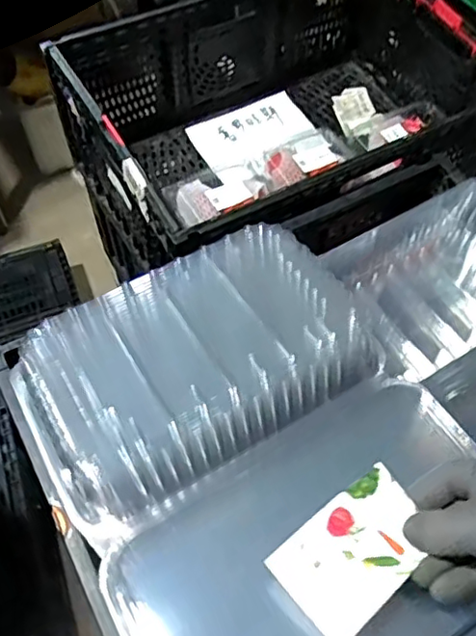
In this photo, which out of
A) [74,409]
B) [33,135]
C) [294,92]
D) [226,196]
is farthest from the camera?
[33,135]

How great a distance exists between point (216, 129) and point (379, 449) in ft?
2.67

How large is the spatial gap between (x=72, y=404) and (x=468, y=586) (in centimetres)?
28.0

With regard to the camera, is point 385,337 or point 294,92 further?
point 294,92

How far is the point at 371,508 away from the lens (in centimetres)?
35.1

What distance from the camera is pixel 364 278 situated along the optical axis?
674 mm

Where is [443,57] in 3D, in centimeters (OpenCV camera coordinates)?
(35.0, -44.2, 101.6)

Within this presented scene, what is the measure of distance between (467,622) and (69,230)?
1437 millimetres

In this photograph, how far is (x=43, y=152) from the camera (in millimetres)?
1594

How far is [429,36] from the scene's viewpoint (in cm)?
102.2

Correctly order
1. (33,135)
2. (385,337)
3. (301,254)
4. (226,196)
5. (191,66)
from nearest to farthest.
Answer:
(301,254)
(385,337)
(226,196)
(191,66)
(33,135)

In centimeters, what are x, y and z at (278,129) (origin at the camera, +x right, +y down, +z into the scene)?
(7.7, -35.1, 112.4)

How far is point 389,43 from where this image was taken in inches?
44.04

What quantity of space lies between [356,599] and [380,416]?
160 millimetres

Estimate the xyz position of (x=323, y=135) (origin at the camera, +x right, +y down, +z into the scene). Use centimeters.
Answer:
(15.2, -32.3, 106.3)

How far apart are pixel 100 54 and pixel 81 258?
0.72 meters

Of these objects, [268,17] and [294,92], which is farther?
[294,92]

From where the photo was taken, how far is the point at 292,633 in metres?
0.38

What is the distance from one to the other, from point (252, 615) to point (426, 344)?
1.297 feet

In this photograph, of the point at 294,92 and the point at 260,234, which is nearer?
the point at 260,234

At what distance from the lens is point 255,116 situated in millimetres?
1135

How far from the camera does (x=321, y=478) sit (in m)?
0.46

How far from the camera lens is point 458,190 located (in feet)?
2.28
